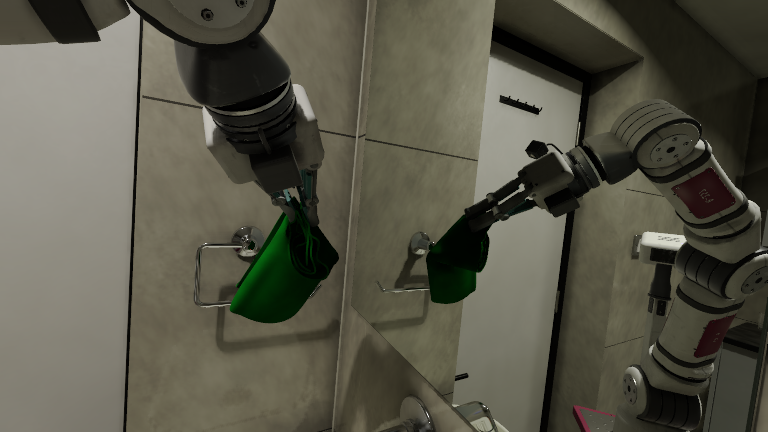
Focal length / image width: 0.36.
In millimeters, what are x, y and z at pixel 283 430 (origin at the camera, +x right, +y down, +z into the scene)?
(-208, 444, 608)

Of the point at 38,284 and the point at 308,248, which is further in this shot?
the point at 38,284

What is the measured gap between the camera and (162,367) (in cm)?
50.0

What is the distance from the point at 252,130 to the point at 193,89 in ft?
0.136

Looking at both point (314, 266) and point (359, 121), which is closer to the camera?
point (314, 266)

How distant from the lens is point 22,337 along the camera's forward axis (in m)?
0.554

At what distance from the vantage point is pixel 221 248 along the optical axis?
0.525m

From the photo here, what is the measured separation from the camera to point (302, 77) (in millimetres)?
562

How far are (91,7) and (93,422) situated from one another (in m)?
0.863

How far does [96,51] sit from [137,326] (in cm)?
52.6

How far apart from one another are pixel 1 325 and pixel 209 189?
1.548 ft

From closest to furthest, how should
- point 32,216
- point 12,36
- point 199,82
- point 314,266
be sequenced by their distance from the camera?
point 12,36 → point 199,82 → point 314,266 → point 32,216

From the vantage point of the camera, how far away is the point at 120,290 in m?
0.614

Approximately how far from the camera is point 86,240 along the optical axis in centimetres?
58.3

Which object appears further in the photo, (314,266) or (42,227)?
(42,227)

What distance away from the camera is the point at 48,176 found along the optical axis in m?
0.550

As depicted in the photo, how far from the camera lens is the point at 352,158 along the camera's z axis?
623 millimetres

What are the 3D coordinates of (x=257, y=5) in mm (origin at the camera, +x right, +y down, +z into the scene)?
(-64, -107, 150)

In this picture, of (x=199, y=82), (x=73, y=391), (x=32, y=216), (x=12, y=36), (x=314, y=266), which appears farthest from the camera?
(x=73, y=391)

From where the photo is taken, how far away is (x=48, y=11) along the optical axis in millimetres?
116

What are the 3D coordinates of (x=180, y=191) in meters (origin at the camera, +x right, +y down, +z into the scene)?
(-0.339, -0.041, 0.489)

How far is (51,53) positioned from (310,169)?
651mm

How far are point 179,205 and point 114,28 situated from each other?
1.322 ft
